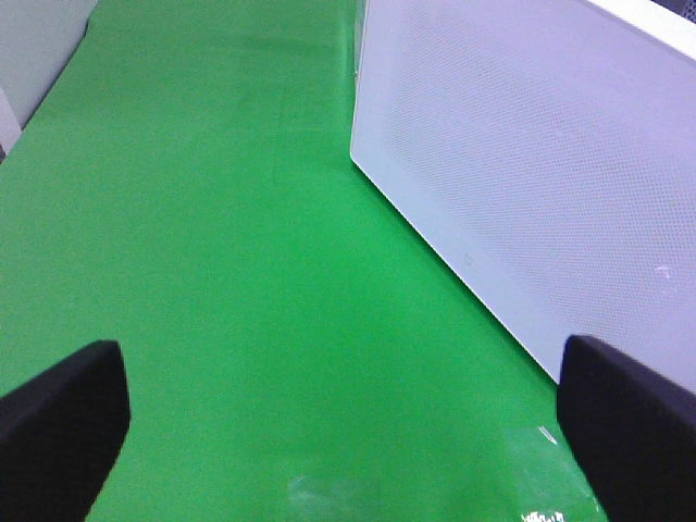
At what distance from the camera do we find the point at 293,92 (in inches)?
24.96

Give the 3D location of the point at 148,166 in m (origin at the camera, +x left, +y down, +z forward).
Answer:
(0.195, -0.070, 0.534)

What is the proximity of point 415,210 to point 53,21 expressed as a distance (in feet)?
1.59

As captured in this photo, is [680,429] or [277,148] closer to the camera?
[680,429]

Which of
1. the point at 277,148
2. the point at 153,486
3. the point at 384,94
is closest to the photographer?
the point at 153,486

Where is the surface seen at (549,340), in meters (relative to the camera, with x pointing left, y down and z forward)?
(-0.144, 0.074, 0.383)

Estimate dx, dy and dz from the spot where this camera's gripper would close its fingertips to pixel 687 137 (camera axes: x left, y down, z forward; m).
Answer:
(-0.158, -0.078, 0.129)

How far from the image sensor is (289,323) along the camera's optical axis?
42.0 centimetres

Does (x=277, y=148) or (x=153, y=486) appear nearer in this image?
(x=153, y=486)

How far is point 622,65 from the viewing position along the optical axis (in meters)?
0.27

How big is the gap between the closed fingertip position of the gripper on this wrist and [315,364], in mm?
284

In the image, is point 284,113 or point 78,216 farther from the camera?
point 284,113

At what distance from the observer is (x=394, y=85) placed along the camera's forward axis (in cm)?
43.8

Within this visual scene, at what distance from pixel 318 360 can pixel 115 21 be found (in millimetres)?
577

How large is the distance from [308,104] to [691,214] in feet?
1.44

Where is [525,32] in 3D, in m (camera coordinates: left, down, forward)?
(-0.102, -0.117, 0.308)

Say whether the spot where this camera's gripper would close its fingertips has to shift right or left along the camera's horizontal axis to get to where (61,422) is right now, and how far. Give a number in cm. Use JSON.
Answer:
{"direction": "left", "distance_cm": 4.9}

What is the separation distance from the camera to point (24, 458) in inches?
3.30

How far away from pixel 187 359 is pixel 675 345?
31.3cm

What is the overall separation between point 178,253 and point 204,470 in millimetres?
186

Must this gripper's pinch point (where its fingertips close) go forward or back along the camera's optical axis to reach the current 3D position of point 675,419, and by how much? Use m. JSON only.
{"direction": "back", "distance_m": 0.036}

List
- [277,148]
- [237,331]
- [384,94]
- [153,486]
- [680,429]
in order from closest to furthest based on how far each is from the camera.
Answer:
[680,429] < [153,486] < [237,331] < [384,94] < [277,148]

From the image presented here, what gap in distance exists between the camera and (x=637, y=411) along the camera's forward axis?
0.09 meters

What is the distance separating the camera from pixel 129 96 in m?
0.61

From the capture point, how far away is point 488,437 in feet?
1.21

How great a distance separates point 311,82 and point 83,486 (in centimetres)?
59.8

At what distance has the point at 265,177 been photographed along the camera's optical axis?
0.53 meters
